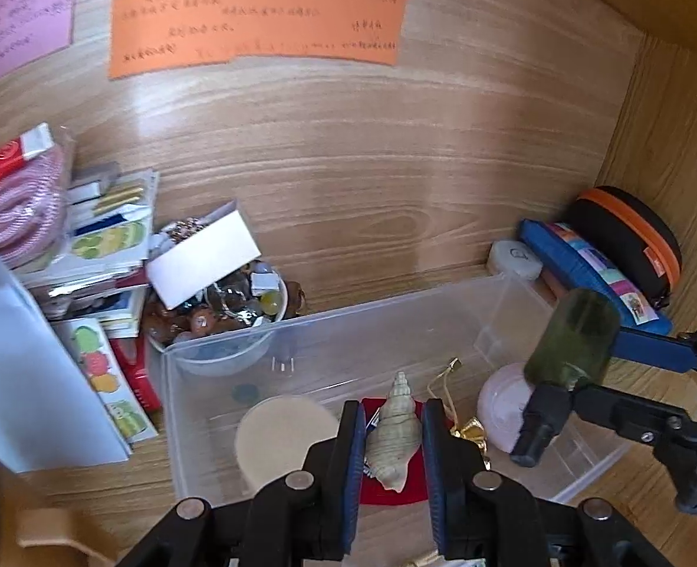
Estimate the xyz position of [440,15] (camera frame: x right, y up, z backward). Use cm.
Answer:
(6.3, 21.6, -22.3)

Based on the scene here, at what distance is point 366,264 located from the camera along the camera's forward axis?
0.355 meters

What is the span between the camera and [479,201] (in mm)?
359

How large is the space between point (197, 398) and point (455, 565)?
18.8cm

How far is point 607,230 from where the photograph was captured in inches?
12.72

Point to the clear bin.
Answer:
[337,323]

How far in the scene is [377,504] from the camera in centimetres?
19.1

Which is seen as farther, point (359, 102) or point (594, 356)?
point (359, 102)

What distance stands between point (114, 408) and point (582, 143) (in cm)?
51.9

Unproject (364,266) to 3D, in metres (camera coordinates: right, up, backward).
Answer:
(0.015, 0.017, -0.355)

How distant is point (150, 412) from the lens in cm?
22.1

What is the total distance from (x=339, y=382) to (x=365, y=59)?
9.55 inches

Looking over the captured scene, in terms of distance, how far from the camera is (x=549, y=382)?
0.133 metres

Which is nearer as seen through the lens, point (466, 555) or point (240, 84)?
point (466, 555)

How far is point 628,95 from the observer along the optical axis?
1.003ft

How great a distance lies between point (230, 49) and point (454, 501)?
0.267 m

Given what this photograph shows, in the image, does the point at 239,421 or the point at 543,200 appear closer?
the point at 239,421

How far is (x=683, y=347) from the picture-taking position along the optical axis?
0.128 m
